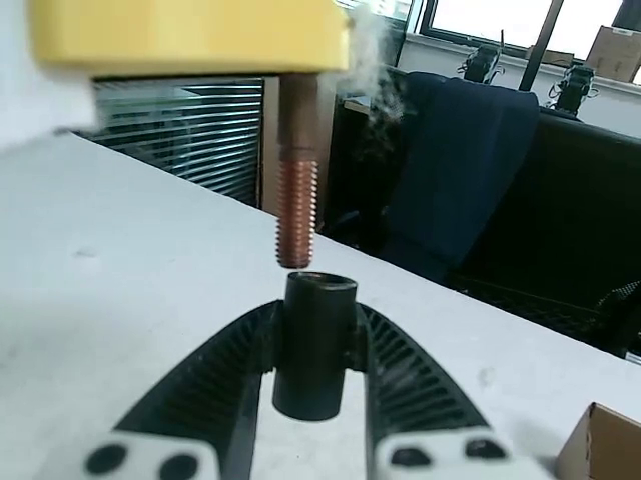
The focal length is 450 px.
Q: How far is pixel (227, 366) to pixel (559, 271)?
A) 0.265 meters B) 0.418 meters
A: B
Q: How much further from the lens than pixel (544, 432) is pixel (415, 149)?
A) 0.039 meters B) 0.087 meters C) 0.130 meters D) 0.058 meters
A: C
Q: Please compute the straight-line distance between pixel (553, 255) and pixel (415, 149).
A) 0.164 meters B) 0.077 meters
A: A
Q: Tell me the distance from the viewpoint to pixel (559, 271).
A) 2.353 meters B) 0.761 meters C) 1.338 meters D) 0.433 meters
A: D
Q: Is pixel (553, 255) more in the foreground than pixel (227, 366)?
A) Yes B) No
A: B
